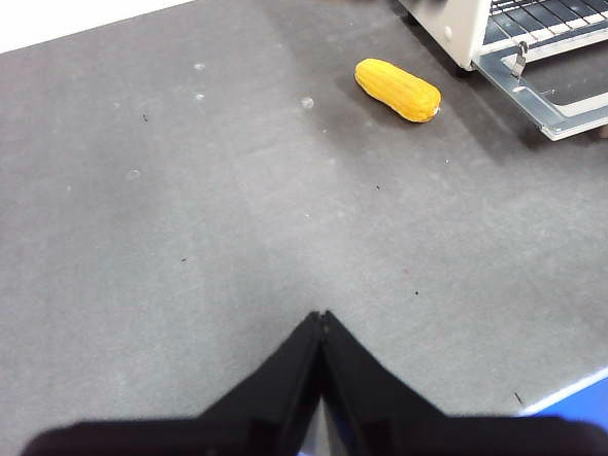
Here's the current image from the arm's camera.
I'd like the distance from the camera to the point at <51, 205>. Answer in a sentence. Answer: The camera sees the point at <51, 205> at a depth of 540 mm.
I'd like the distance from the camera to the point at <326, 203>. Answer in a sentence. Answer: The camera sees the point at <326, 203> at a depth of 497 mm.
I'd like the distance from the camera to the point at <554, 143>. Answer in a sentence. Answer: The camera sees the point at <554, 143> at a depth of 511 mm.
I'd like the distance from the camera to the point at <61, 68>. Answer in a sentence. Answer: The camera sees the point at <61, 68> at a depth of 714 mm.
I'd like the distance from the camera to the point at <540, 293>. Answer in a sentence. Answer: The camera sees the point at <540, 293> at a depth of 405 mm.
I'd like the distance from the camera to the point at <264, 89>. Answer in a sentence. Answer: The camera sees the point at <264, 89> at a depth of 631 mm.
